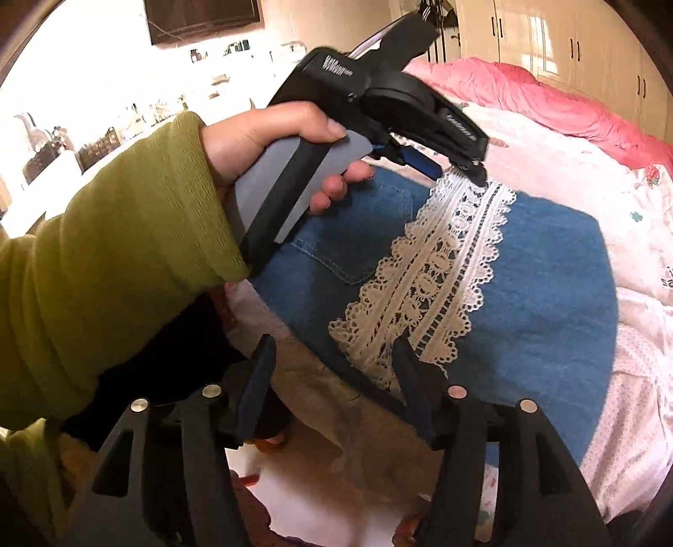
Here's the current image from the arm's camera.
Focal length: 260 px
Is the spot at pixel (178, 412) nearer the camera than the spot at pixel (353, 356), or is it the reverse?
the spot at pixel (178, 412)
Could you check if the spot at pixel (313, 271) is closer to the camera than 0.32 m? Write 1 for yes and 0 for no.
1
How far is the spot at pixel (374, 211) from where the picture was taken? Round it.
around 0.20 m
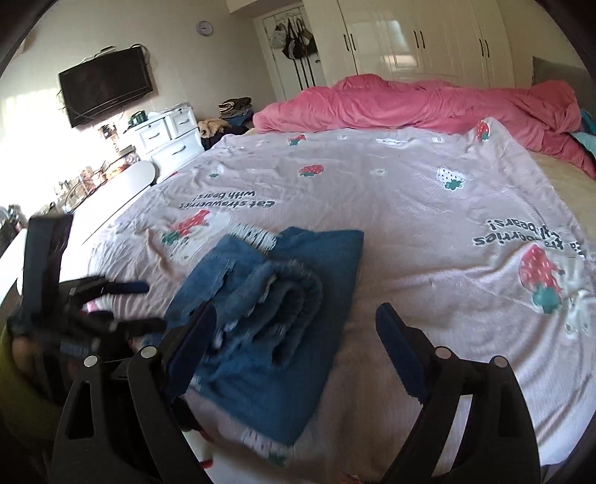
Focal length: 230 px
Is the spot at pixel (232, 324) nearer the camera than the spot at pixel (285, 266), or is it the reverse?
the spot at pixel (232, 324)
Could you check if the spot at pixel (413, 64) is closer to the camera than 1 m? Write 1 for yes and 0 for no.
0
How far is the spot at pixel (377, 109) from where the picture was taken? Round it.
around 0.69 m
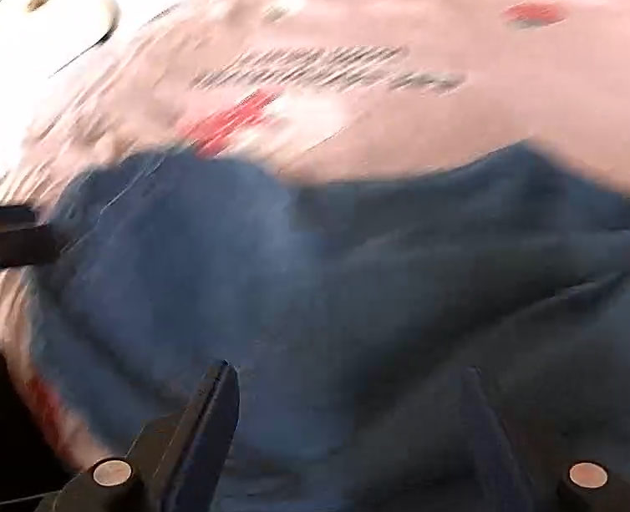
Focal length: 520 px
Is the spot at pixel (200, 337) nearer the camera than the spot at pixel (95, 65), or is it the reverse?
the spot at pixel (200, 337)
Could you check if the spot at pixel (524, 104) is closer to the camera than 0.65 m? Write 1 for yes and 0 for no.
1
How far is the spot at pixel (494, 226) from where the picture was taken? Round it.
around 0.21 m
